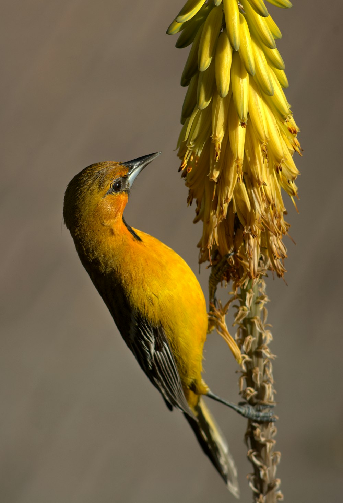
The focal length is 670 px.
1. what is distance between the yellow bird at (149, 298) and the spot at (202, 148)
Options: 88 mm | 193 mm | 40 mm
88 mm
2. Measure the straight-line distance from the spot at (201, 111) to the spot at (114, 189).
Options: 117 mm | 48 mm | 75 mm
75 mm
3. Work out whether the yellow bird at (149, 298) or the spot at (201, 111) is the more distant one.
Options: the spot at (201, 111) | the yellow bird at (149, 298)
the yellow bird at (149, 298)
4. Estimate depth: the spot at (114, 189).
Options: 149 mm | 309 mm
309 mm
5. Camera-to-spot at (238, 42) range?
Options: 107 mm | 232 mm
232 mm
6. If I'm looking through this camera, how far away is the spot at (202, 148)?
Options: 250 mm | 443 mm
250 mm
